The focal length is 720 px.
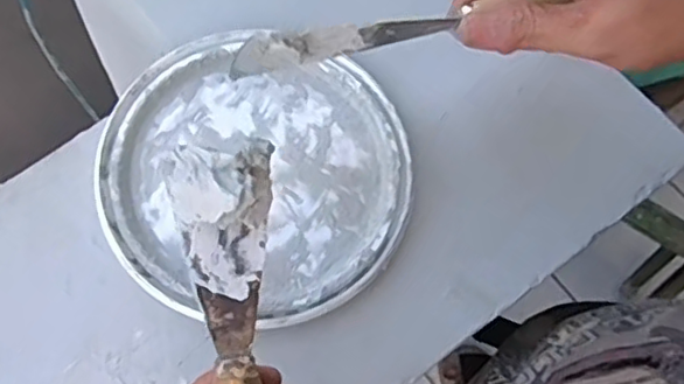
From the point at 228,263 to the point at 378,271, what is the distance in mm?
121

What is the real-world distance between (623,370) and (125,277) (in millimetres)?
251

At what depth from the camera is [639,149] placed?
1.463 ft

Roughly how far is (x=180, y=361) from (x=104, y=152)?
5.02 inches

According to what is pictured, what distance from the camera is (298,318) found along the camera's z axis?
1.248ft

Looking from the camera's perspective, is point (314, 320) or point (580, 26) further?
point (314, 320)

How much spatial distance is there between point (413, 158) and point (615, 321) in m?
0.135

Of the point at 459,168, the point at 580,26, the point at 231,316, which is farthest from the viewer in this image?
the point at 459,168

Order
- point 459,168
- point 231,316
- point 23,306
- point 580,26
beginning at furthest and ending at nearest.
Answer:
point 459,168, point 23,306, point 580,26, point 231,316

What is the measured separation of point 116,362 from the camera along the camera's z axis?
374 millimetres

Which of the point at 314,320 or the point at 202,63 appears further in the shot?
the point at 202,63

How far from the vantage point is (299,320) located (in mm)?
380

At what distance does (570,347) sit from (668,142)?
150mm

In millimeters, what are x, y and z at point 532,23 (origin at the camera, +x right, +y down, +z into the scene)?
(87, -78, 344)

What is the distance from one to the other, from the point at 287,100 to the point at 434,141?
0.295 feet

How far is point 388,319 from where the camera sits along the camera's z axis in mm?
393

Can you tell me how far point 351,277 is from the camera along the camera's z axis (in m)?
0.391

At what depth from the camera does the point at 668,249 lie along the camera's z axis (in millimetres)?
1171

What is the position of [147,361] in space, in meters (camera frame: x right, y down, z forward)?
(-0.104, 0.090, 0.374)

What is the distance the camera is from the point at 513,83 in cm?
45.1

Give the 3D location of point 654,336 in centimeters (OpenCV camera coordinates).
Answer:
(13.8, 6.5, 33.7)

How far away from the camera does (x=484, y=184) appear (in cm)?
42.5

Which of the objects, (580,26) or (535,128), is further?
(535,128)
